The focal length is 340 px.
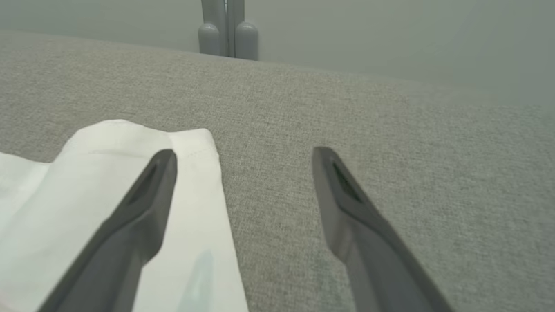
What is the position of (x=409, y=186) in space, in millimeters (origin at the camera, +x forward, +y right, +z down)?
(188, 68, 16)

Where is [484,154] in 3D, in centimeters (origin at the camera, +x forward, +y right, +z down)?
(21.3, 11.9, -0.1)

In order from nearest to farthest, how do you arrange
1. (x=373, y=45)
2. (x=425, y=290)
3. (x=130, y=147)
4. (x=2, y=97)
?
1. (x=425, y=290)
2. (x=130, y=147)
3. (x=2, y=97)
4. (x=373, y=45)

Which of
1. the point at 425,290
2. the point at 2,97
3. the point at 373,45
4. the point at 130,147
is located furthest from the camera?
the point at 373,45

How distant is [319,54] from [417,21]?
151 mm

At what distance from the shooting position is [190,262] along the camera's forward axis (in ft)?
0.472

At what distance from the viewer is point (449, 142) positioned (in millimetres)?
219

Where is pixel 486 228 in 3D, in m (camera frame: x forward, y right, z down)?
(0.174, 0.097, 0.034)

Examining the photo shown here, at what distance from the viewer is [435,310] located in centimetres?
6.7

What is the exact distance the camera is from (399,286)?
71 mm

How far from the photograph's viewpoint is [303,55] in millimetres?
590

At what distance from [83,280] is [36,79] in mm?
235

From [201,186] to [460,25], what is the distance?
1.623ft

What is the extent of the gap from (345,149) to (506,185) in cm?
8.4

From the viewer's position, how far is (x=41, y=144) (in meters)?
0.182

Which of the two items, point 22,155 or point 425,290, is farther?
point 22,155

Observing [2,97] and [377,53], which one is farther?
[377,53]

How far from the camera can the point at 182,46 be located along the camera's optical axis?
597mm

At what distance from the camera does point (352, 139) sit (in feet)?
0.692

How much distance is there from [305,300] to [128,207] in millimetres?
88

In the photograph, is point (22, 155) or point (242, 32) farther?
point (242, 32)

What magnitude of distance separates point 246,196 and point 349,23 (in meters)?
0.446

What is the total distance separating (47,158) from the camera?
0.175 m
